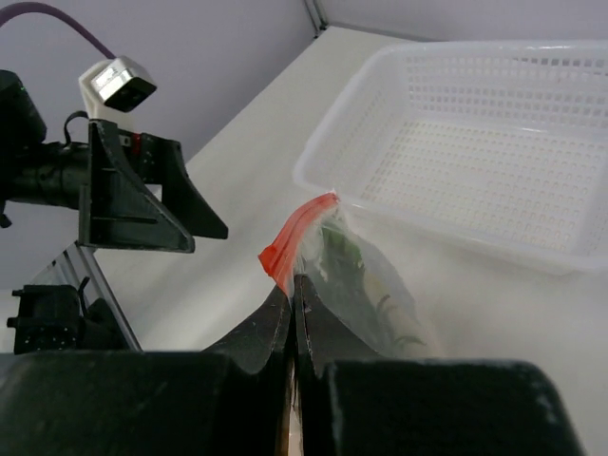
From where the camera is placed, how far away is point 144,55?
27.27 inches

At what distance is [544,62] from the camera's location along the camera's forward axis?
42.0cm

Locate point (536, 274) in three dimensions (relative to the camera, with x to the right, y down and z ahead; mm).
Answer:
(246, 45, 391)

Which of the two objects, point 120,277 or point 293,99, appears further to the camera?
point 293,99

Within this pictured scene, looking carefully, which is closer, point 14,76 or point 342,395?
point 342,395

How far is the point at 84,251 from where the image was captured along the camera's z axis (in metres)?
0.745

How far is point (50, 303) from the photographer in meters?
0.480

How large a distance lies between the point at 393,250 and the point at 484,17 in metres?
0.400

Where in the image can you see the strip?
(295,238)

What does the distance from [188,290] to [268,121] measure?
0.360 metres

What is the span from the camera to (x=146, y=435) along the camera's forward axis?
0.029 meters

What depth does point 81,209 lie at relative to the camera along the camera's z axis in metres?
0.291

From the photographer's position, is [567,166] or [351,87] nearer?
[567,166]

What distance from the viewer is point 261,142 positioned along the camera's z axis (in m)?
0.702

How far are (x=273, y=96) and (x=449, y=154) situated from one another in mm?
409

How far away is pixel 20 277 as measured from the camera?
2.445ft

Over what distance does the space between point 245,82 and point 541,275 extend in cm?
71.3

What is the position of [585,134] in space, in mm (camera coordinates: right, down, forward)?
(339, -116, 442)
